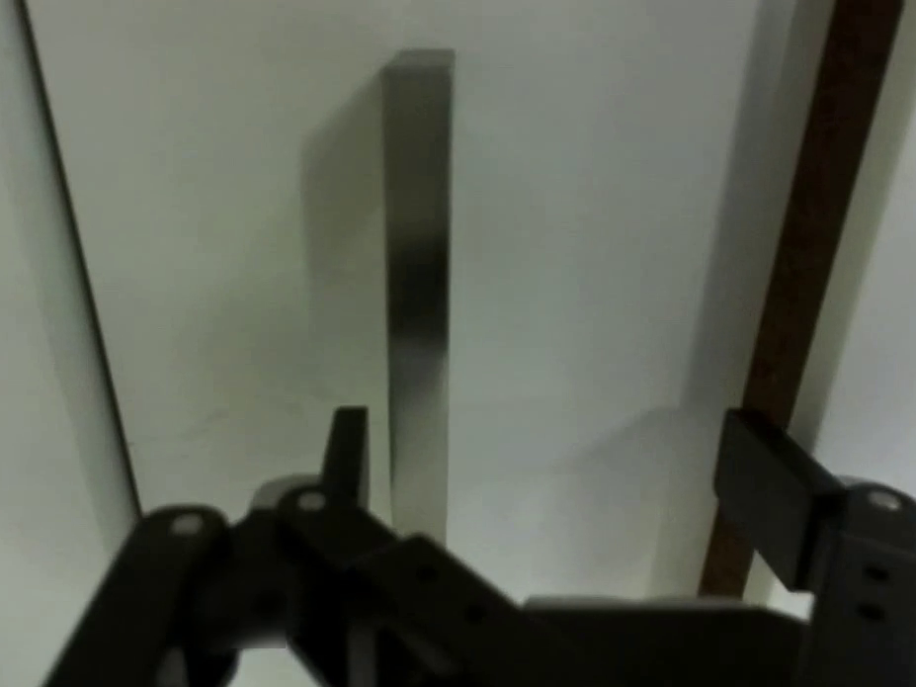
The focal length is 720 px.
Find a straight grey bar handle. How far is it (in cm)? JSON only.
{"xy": [418, 247], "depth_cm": 13.8}
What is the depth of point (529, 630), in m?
0.08
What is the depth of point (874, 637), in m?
0.08
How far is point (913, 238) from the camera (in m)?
0.13
